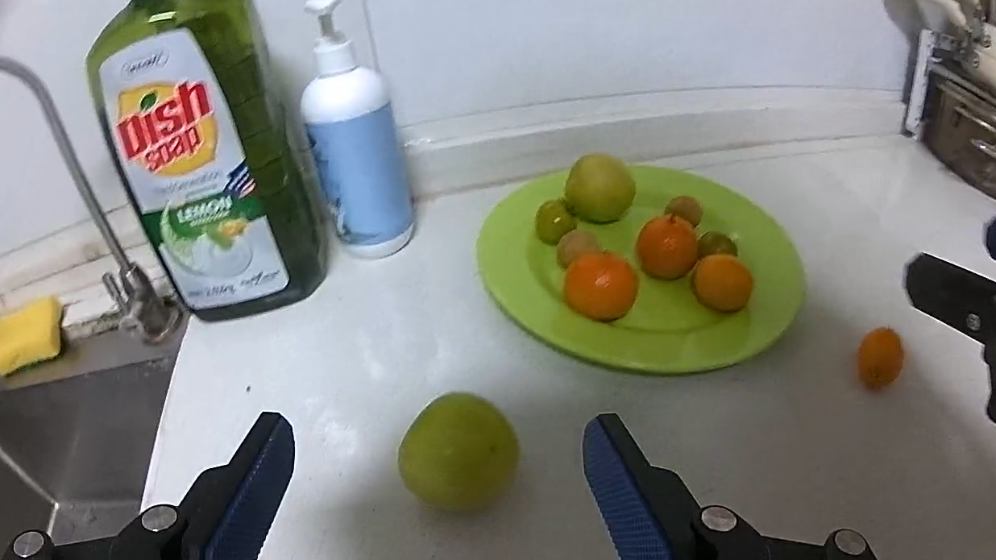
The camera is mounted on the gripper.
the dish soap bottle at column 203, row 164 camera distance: 10.0 in.
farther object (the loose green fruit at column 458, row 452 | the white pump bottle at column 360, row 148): The white pump bottle.
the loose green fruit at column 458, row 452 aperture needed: 1.9 in.
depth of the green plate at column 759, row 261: 11.1 in.
